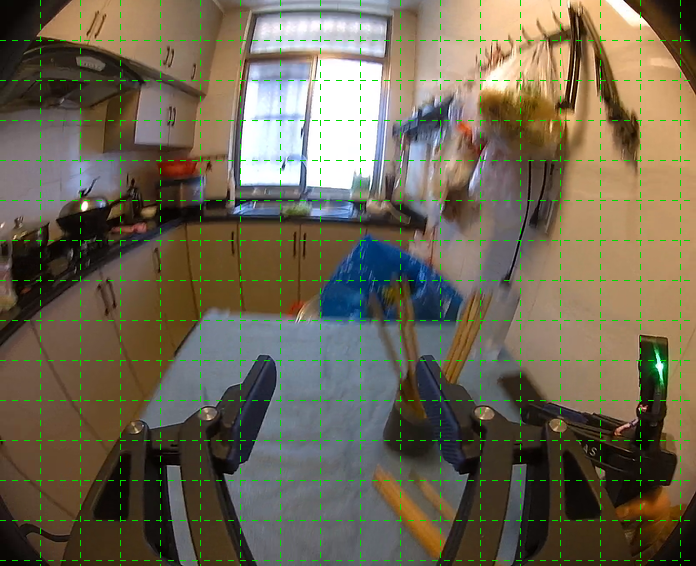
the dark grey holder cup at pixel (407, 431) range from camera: 28.5 centimeters
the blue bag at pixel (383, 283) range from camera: 89.1 centimeters
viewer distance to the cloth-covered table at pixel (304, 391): 40.5 centimeters
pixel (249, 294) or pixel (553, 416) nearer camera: pixel (553, 416)
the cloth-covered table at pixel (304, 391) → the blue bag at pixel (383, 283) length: 55.4 centimeters
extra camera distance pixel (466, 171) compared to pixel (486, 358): 32.5 centimeters
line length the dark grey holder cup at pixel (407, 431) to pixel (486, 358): 32.6 centimeters
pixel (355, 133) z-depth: 179.9 centimeters
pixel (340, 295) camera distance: 80.8 centimeters
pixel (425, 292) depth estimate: 70.1 centimeters
